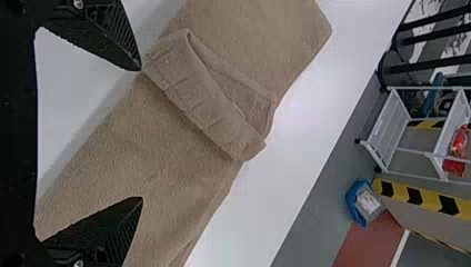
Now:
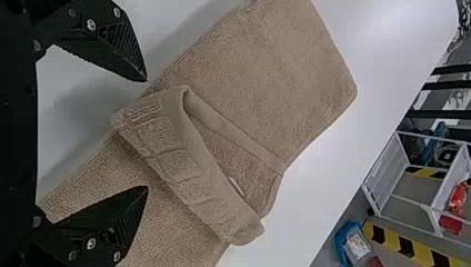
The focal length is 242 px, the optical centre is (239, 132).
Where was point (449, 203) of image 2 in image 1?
[451, 147]
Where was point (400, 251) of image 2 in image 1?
[409, 201]
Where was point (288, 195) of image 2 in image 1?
[284, 126]
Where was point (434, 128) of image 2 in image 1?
[433, 80]
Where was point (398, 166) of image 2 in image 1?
[399, 121]
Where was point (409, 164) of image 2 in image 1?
[410, 118]
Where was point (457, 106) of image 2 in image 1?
[454, 54]
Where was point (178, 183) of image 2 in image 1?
[193, 108]
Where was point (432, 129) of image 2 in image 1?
[430, 81]
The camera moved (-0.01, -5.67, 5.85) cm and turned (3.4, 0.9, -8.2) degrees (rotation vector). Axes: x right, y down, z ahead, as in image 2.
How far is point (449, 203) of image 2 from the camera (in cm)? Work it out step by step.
In image 1: (451, 147)
Lens distortion: small
Without the rotation = (451, 147) rotated by (-3.4, -0.9, 8.2) degrees = (441, 191)
Parallax in y = 191 − 203 = -12 px
Pixels from centre = 191 − 132 = 59 px
Depth = (focal length × move down − pixels from centre × move ahead) / parallax = (242 × (-5.67) − 59 × 5.85) / (-12) = (-1372.14 − 345.15) / (-12) = -1717.29 / (-12) = 143.1 cm
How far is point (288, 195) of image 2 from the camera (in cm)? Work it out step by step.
In image 1: (284, 126)
Lens distortion: small
Without the rotation = (284, 126) rotated by (-3.4, -0.9, 8.2) degrees = (280, 147)
Parallax in y = 147 − 195 = -48 px
Pixels from centre = 147 − 132 = 15 px
Depth = (focal length × move down − pixels from centre × move ahead) / parallax = (242 × (-5.67) − 15 × 5.85) / (-48) = (-1372.14 − 87.75) / (-48) = -1459.89 / (-48) = 30.4 cm
